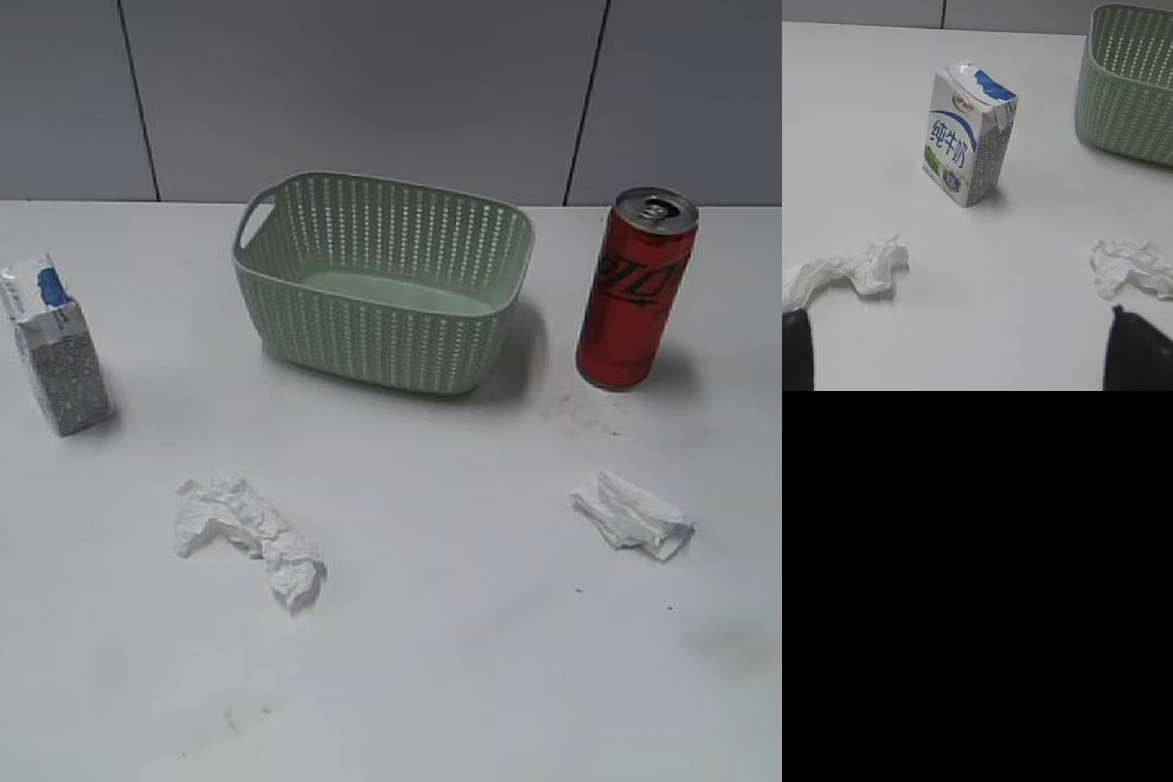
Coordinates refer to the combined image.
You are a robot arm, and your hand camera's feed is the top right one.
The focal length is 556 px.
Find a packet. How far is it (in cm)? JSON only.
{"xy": [969, 135], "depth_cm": 42.7}
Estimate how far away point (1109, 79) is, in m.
0.481
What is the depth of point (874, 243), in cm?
40.7
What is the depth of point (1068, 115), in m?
0.586
